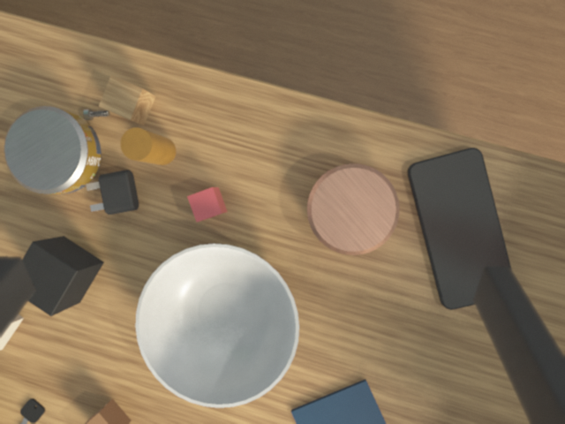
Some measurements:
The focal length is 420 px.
<question>How far away from the viewer does the block at (207, 204) sit?</question>
<answer>16.0 inches.</answer>
<question>How far away from the viewer does the cylinder at (147, 147) sit?</question>
<answer>14.5 inches.</answer>
<question>How far away from the viewer does the plug at (116, 193) sit?</question>
<answer>16.6 inches.</answer>
<question>How far away from the viewer does the bowl at (217, 325) sit?</question>
<answer>17.1 inches.</answer>
<question>How far away from the viewer does pixel (325, 300) sit?</question>
<answer>16.9 inches.</answer>
